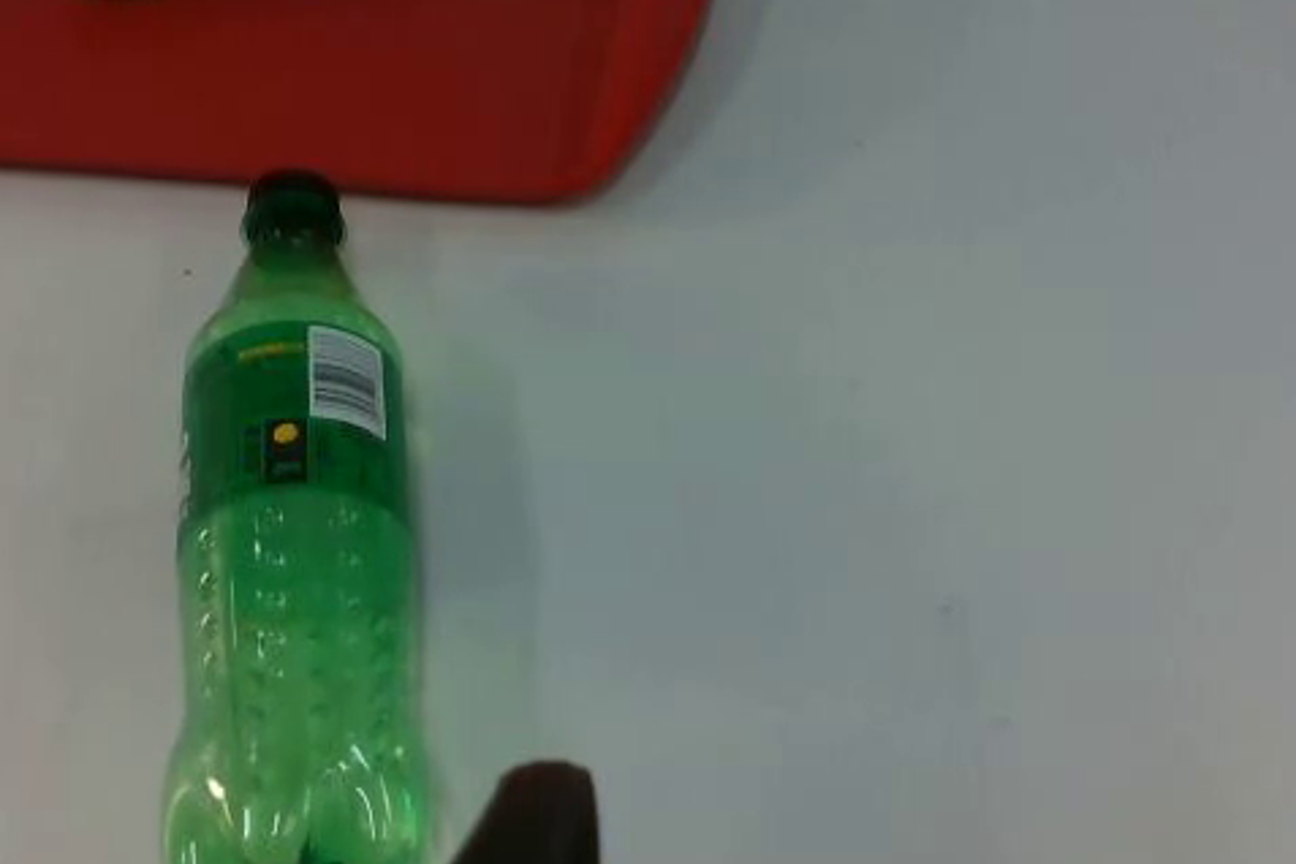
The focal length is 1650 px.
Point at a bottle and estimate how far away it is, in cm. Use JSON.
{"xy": [297, 816], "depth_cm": 38.6}
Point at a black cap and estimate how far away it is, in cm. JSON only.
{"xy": [297, 205], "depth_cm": 51.7}
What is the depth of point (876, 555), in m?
0.478
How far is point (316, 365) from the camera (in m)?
0.451
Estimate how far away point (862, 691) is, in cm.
44.9
